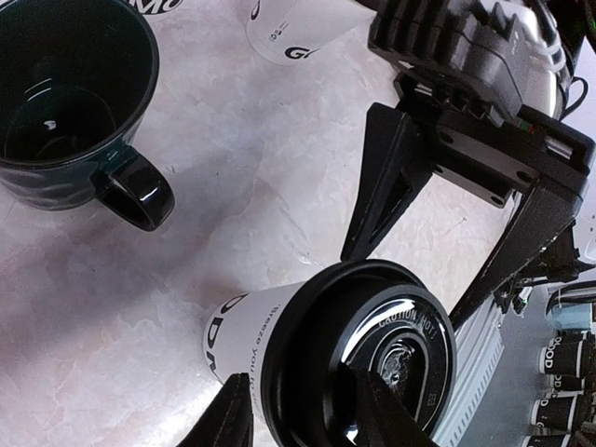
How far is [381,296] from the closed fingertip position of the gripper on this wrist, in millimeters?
38

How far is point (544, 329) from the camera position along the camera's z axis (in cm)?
58.8

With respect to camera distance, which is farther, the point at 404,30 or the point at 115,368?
the point at 115,368

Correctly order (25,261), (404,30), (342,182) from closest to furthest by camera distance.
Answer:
(404,30) < (25,261) < (342,182)

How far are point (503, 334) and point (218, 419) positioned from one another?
0.52 metres

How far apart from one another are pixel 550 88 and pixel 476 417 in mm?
442

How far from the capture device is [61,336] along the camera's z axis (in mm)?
140

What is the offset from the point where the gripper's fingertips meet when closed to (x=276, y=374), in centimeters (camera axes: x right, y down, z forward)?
(-0.8, -0.6, -0.3)

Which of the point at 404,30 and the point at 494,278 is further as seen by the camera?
the point at 494,278

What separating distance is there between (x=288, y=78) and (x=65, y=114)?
18.2 cm

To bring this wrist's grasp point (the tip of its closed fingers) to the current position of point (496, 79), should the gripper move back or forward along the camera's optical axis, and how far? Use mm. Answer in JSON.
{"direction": "back", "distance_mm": 37}

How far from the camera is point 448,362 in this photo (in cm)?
11.8

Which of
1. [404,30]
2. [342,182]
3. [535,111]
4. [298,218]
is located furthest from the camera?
[342,182]

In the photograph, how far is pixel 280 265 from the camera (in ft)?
0.76

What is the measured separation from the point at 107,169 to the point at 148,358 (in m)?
0.11

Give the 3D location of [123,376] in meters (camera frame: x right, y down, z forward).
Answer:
(-0.100, 0.087, 0.155)

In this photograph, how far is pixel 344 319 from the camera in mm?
95

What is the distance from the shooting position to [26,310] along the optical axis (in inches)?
5.15

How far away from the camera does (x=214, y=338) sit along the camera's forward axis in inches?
6.51

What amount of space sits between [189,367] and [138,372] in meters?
0.03

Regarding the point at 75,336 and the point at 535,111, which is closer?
the point at 535,111

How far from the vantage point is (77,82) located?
14.9cm

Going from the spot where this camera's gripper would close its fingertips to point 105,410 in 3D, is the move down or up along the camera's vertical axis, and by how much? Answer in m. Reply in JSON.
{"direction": "down", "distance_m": 0.055}

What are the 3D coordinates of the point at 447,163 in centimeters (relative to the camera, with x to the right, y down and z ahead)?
(7.8, -3.2, 16.0)

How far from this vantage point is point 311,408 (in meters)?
0.09

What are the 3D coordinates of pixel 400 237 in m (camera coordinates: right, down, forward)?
(0.100, 0.013, 0.314)

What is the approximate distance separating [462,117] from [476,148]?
0.01 metres
